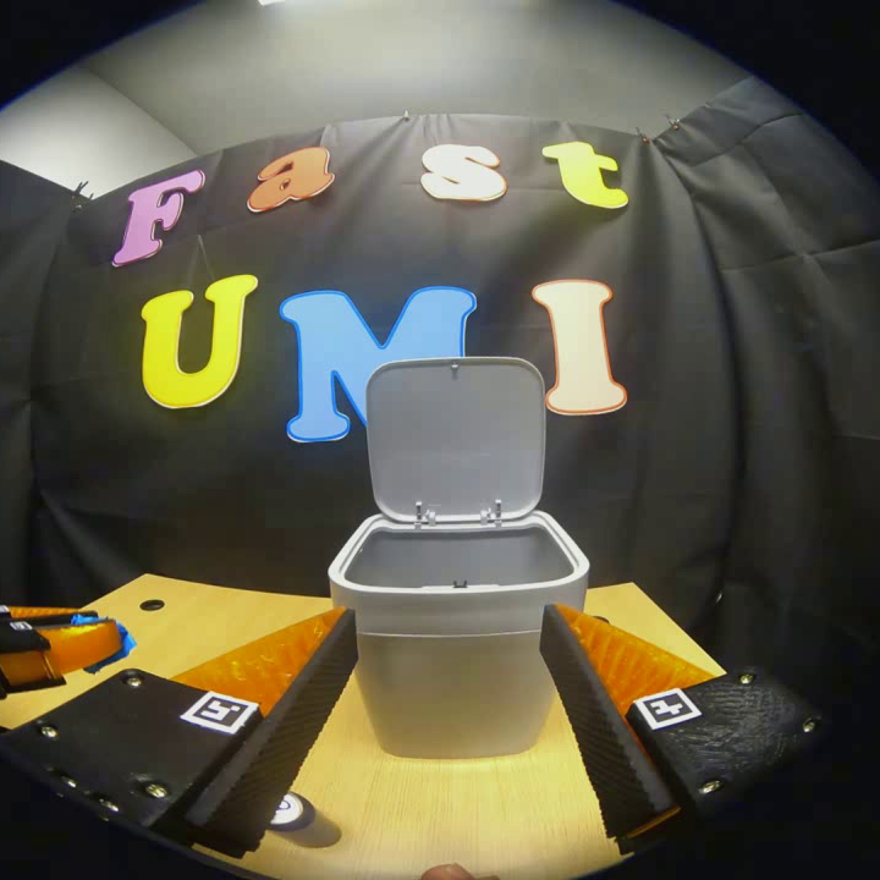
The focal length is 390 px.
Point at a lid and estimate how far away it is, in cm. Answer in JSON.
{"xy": [457, 413], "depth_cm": 42.1}
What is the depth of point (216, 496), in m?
0.65
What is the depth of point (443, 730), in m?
0.27
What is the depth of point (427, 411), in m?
0.42
